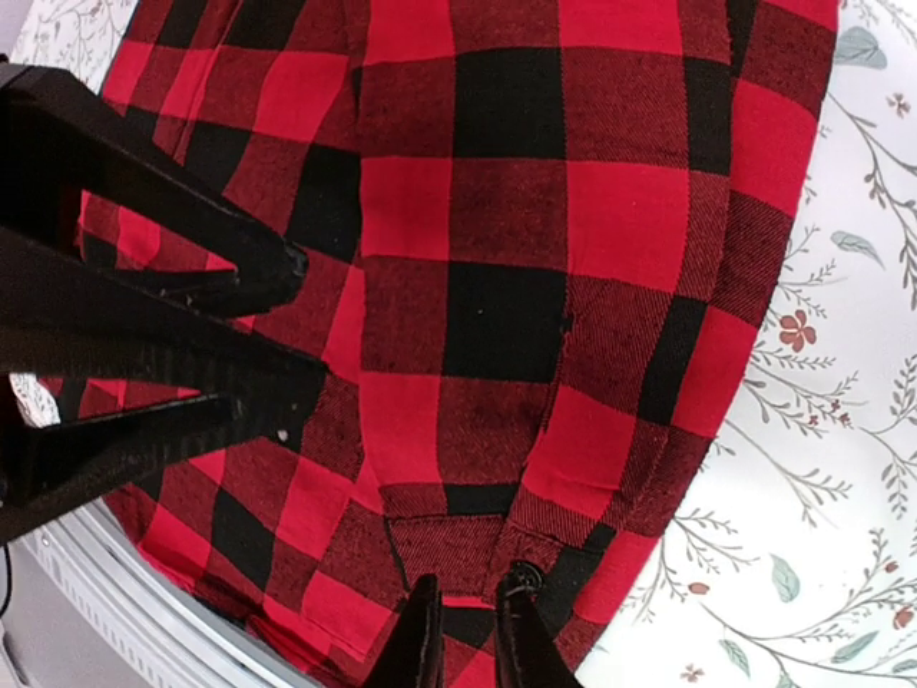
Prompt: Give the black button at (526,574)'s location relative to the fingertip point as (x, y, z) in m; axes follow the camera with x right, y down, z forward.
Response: [0.020, 0.025, 0.055]

